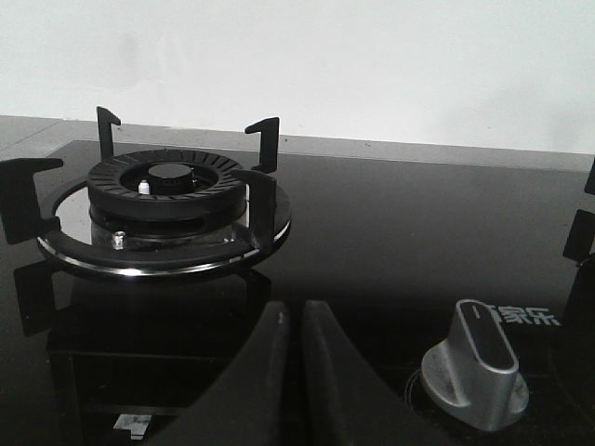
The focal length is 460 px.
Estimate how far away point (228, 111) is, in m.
0.571
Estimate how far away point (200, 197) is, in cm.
28.7
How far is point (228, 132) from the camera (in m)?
0.577
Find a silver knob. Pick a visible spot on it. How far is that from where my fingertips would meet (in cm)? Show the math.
Where the fingertips would meet: at (296, 334), depth ≈ 11.6 cm
Silver knob: at (476, 367), depth ≈ 17.7 cm
Forward = object depth - fingertip depth = 17.7 - 11.6 = 6.1 cm
Right of the fingertips ≈ 6.9 cm
Down from the fingertips ≈ 2.9 cm
Straight-line distance = √(forward² + right² + down²) = √(6.1² + 6.9² + 2.9²) = 9.7 cm
